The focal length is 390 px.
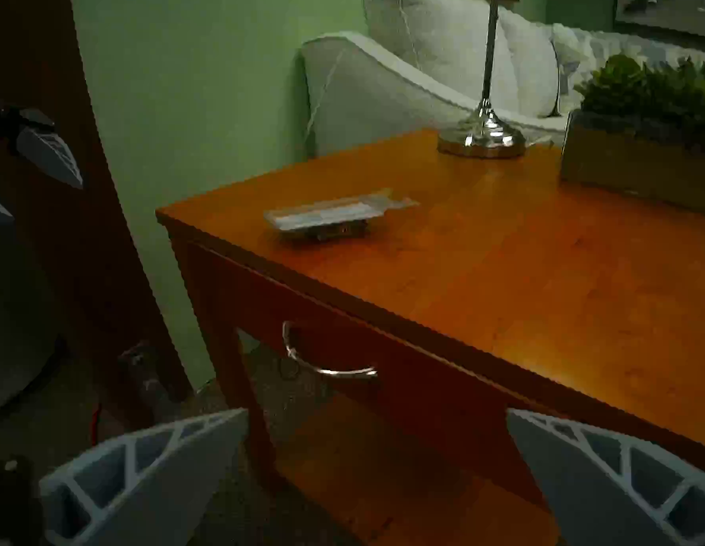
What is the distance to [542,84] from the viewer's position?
1.578 meters

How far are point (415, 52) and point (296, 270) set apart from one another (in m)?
0.836

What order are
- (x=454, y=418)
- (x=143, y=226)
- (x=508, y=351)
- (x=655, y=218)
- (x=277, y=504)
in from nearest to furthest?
(x=508, y=351) < (x=454, y=418) < (x=655, y=218) < (x=277, y=504) < (x=143, y=226)

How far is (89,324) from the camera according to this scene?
741mm

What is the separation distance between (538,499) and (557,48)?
2068mm

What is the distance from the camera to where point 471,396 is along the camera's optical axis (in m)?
0.238

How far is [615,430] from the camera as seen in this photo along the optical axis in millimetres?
175

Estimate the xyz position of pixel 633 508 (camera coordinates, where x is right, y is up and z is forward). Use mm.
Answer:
(48, -40, 54)

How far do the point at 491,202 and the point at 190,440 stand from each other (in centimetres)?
41.7

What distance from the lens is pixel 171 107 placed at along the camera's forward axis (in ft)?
2.624

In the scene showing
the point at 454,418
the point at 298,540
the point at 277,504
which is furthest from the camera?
the point at 277,504

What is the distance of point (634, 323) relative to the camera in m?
0.228

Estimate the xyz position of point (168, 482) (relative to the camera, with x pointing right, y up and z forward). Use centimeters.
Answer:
(-3.7, -4.0, 7.0)

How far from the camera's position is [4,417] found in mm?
944

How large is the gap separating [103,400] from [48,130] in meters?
0.861

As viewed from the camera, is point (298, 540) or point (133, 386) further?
point (133, 386)

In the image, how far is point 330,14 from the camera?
104.7cm

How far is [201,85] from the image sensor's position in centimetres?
83.6

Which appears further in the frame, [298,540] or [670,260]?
[298,540]

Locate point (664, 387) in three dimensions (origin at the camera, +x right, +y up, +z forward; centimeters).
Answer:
(17.0, -6.0, 18.0)

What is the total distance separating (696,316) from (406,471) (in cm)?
56.9

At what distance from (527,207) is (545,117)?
159.1 centimetres

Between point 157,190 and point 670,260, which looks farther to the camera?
point 157,190
